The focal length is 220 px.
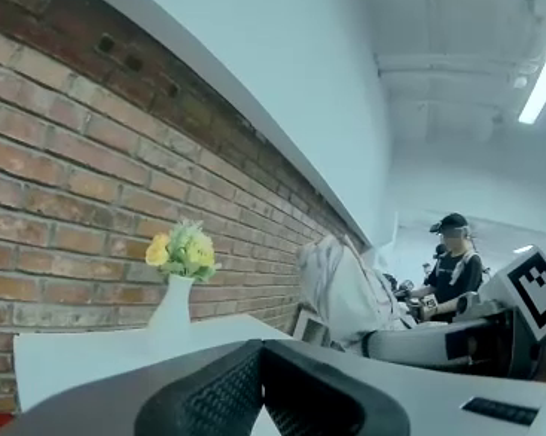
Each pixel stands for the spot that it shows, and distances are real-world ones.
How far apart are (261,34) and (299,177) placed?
0.680 meters

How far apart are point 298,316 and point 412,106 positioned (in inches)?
108.02

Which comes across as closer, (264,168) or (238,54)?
(238,54)

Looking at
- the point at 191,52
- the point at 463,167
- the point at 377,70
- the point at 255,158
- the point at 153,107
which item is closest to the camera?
the point at 191,52

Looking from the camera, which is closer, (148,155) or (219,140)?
(148,155)

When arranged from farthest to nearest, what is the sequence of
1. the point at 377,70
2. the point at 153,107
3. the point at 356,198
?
the point at 377,70 > the point at 356,198 > the point at 153,107

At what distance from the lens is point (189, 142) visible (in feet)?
1.874

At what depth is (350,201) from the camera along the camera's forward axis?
4.796 ft

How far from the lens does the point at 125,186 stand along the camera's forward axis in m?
0.446

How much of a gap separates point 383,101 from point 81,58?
2.491m

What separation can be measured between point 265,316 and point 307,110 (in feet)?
3.094

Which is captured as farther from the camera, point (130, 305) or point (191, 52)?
point (130, 305)

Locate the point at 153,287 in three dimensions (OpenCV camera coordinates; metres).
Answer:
(-0.318, 0.186, 0.537)

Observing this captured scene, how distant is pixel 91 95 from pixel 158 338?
0.526 meters

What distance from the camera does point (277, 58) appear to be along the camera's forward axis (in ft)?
1.988

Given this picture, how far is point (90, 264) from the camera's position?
39.2cm

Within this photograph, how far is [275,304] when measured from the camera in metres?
1.137

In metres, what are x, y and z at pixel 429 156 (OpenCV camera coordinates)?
(2.224, -0.889, 2.843)

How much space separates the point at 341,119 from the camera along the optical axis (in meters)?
1.120

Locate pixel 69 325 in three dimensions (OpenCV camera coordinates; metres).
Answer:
(-0.444, 0.230, 0.351)

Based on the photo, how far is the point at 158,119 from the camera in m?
0.483

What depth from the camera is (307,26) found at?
2.337ft

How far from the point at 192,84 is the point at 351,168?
110.3 centimetres
